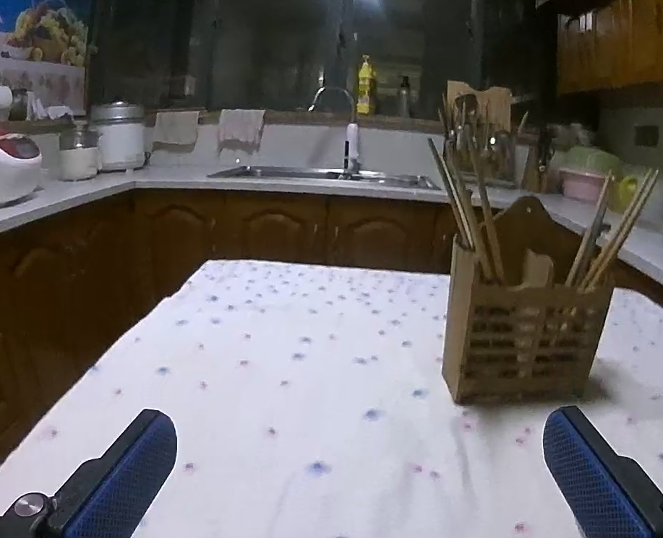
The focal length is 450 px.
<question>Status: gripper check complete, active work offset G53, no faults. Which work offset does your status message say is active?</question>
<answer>The active work offset is G53.</answer>
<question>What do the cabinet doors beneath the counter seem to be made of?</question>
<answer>The cabinet doors seem to be made of brown wood.</answer>
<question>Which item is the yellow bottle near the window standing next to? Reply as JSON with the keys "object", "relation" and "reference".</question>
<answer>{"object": "yellow bottle", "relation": "next to", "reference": "dark bottle"}</answer>
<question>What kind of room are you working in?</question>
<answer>I am working in a kitchen.</answer>
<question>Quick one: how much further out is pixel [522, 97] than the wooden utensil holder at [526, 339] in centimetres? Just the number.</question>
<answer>154</answer>
